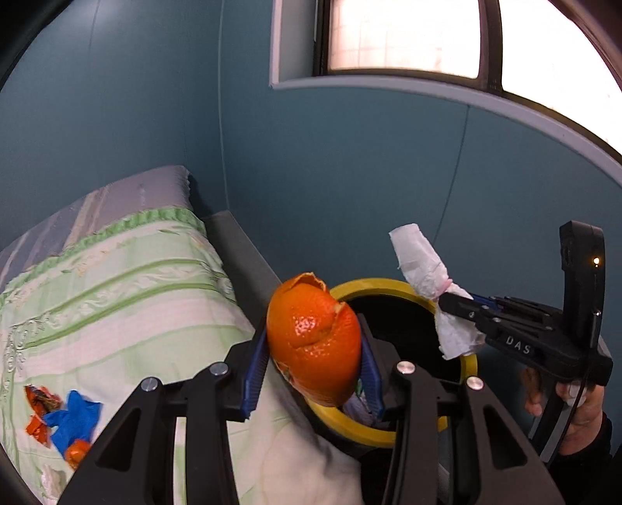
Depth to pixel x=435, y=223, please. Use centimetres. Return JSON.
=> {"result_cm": 36.8}
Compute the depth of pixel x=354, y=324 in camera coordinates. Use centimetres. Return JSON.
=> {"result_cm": 10.1}
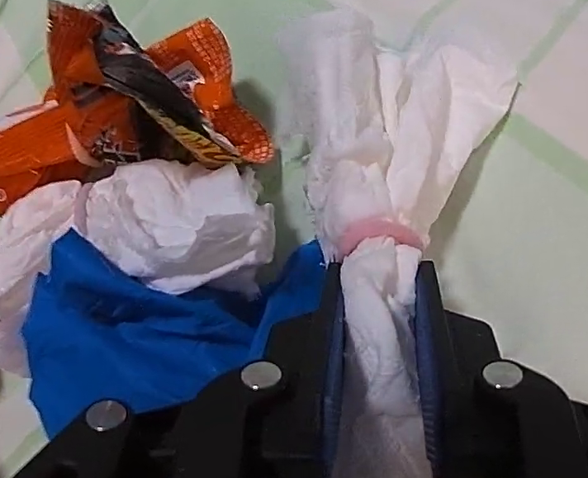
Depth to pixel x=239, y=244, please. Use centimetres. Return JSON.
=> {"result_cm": 12.4}
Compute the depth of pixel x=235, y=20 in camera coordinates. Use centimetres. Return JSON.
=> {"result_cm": 19.7}
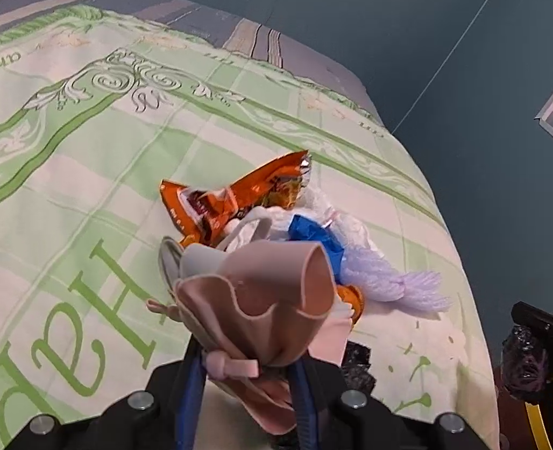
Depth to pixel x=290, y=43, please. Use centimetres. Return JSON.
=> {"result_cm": 130.0}
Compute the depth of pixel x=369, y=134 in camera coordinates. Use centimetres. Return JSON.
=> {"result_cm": 65.2}
